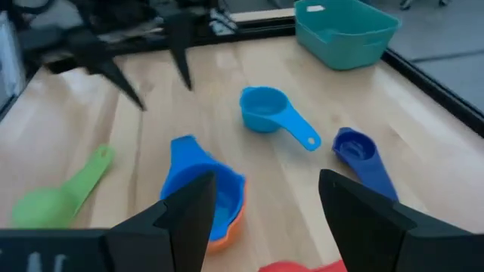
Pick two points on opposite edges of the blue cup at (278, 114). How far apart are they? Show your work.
Physical size ≈ 10.7 cm
Endpoints: (240, 101), (311, 126)
Size in the image = √((311 − 240)² + (126 − 101)²) = 75 px
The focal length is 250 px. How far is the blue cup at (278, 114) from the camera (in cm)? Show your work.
Depth = focal length × physical size / size in the image = 250 × 10.7 / 75 = 35.7 cm
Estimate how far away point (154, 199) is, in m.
0.286
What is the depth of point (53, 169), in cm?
32.2
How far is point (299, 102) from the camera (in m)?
0.408
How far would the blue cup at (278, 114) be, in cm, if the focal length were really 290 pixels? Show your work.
Depth = focal length × physical size / size in the image = 290 × 10.7 / 75 = 41.4 cm
